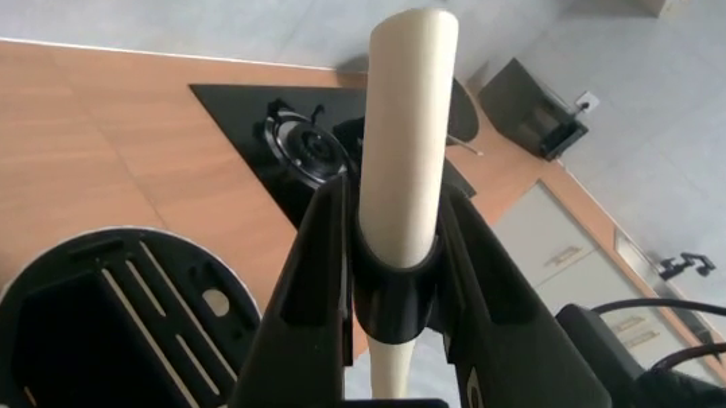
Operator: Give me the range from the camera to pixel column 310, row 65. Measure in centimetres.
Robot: About 98.4 cm
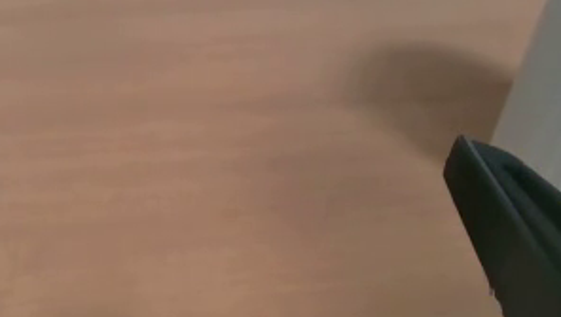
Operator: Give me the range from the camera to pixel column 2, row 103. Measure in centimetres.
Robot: About 53.0 cm
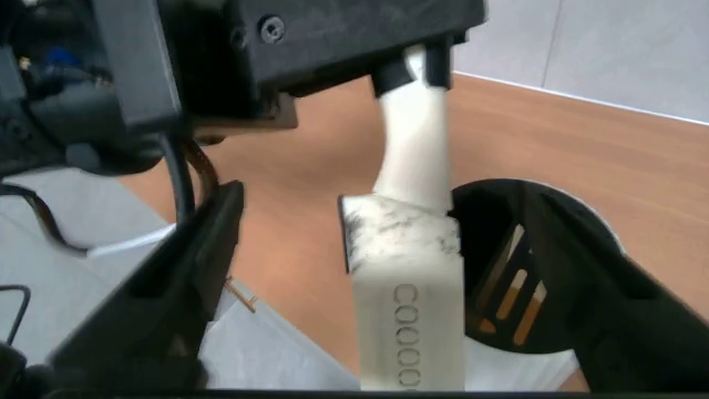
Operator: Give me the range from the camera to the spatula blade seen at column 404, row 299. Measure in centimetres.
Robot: About 13.7 cm
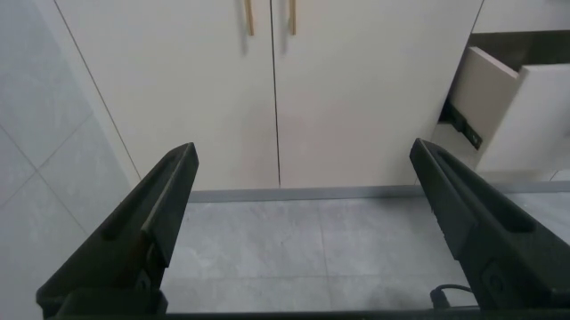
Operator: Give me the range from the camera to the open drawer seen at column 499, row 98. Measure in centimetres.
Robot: About 55.8 cm
